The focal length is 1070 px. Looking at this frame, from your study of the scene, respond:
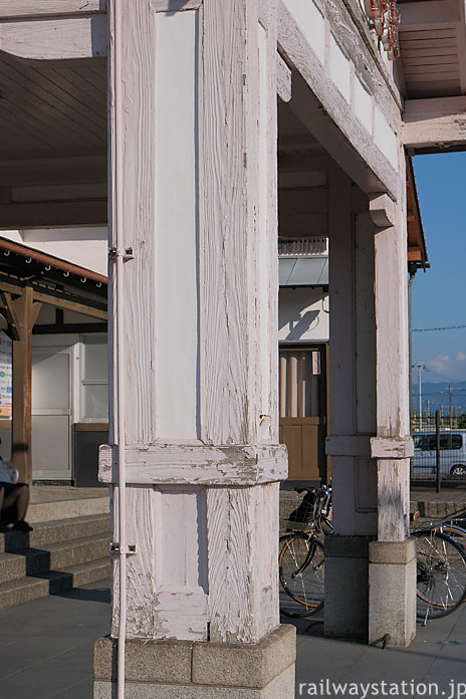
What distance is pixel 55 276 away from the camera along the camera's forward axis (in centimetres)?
1387

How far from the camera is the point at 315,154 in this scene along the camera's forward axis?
8139mm

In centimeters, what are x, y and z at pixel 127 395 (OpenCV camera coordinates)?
(-39, 17, 393)

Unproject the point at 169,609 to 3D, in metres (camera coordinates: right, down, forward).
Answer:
(-0.23, 0.92, 3.82)

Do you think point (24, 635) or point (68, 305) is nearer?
point (24, 635)

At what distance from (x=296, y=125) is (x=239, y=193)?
374 cm

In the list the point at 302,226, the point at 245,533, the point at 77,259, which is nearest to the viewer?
the point at 245,533

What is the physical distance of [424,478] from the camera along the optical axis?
911 inches

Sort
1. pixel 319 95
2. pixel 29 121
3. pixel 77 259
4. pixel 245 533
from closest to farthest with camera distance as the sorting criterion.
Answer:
pixel 245 533 → pixel 319 95 → pixel 29 121 → pixel 77 259

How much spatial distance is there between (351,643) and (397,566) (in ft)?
2.21

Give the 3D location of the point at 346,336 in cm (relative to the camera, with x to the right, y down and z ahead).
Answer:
(86, -10, 814)

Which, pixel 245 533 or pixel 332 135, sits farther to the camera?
pixel 332 135

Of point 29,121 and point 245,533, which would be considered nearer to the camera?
point 245,533

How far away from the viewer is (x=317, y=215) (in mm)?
8436

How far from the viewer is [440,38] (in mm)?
7996

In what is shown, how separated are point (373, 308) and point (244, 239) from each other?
14.4 ft

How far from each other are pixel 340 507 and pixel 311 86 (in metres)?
3.79

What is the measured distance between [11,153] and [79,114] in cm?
122

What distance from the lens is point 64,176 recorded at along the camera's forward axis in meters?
8.34

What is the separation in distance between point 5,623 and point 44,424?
26.8 ft

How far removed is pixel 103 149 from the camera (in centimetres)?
792

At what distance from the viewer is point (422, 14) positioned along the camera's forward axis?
25.4 ft

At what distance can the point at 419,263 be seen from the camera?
2085 cm
